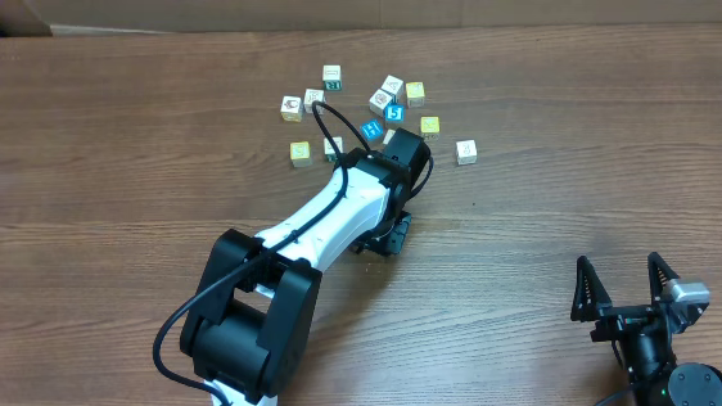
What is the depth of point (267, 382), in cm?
48.5
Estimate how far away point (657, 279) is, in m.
0.76
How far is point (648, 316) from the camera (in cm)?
68.1
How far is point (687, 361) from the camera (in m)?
0.60
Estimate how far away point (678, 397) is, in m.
0.58
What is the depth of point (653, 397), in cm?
63.1
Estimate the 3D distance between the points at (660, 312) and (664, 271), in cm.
5.3
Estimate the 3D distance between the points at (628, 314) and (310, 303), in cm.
38.7
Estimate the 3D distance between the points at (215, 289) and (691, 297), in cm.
54.5
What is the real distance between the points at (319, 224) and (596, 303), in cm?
33.9
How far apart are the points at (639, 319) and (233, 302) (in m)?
0.45
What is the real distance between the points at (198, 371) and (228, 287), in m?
0.10
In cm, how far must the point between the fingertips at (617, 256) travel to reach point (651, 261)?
5.0
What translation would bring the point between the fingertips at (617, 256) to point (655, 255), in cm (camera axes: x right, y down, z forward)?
5.0, -0.2, 0.1
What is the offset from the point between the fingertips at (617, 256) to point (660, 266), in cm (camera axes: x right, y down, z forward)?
5.3, 1.3, -0.7
